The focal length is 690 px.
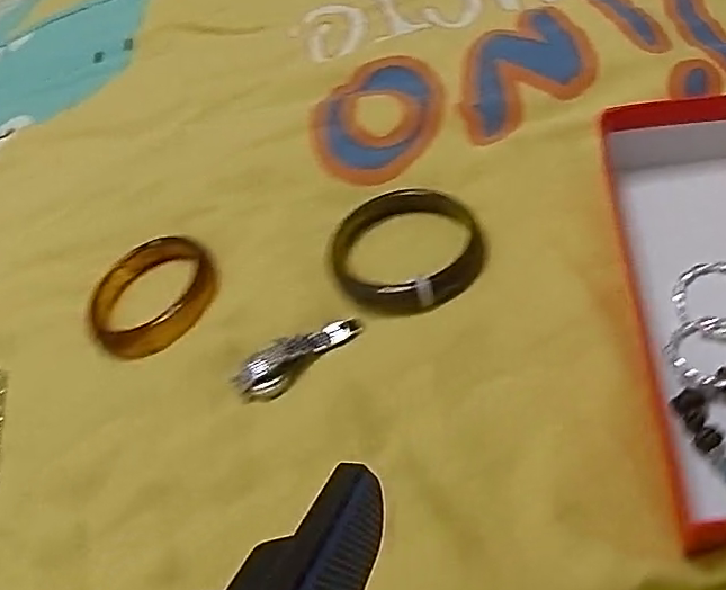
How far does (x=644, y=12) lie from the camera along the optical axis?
42.1 centimetres

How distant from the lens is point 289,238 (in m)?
0.36

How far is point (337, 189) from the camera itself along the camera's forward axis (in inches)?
14.71

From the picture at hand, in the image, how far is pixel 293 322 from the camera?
32.4 centimetres

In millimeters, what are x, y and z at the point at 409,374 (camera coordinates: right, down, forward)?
(19, 33, 289)

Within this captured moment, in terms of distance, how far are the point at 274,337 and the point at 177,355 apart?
5.2 cm

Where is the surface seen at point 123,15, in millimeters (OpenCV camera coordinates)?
(-271, -285, 666)

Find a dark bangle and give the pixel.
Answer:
(409,252)

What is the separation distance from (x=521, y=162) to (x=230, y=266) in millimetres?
162

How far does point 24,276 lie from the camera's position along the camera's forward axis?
409mm

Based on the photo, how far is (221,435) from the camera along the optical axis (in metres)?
0.30

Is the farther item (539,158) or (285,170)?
(285,170)

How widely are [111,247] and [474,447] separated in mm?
253

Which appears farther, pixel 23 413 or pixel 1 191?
pixel 1 191

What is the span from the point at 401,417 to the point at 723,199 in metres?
0.19

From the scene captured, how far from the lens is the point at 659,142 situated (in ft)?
1.03

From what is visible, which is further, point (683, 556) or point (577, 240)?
point (577, 240)

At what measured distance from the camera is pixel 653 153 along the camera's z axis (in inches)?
12.61

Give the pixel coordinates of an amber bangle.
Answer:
(152, 306)
